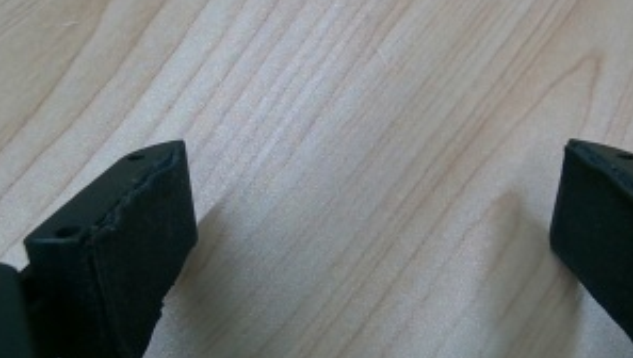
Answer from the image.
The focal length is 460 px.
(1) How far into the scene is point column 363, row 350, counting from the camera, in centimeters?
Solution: Looks like 9.4 cm.
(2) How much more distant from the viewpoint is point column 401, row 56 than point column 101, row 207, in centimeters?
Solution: Something like 5.3 cm.
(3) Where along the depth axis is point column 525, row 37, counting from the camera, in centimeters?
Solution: It's about 12.4 cm away.
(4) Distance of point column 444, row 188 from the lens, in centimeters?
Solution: 10.7 cm.
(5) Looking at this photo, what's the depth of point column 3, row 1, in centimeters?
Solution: 13.5 cm from the camera.
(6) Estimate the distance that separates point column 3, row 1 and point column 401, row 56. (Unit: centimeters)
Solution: They're about 11.3 cm apart.
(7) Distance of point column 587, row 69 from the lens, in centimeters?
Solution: Point column 587, row 69 sits about 11.9 cm away.
